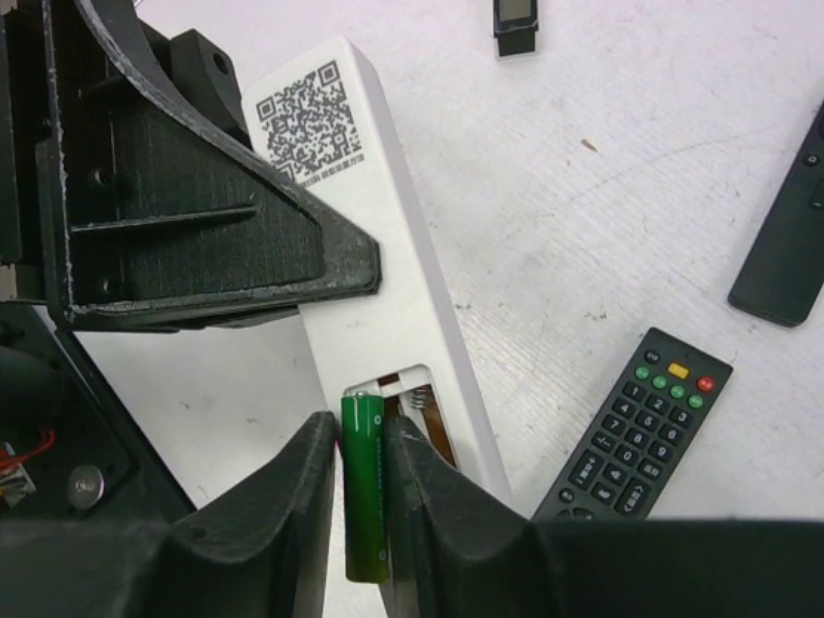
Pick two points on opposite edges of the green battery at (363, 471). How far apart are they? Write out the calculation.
Physical size ≈ 4.3 cm
Endpoints: (361, 393), (366, 581)
Apparent size = √((366 - 361)² + (581 - 393)²) = 188 px
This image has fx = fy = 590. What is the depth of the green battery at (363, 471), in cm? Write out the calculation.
Distance from the camera = focal length × physical size / apparent size = 590 × 4.3 / 188 = 13.5 cm
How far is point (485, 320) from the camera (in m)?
0.36
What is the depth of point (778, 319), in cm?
30.9
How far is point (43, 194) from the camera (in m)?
0.15
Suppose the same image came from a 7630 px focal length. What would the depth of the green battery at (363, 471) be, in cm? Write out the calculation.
Distance from the camera = focal length × physical size / apparent size = 7630 × 4.3 / 188 = 174.5 cm
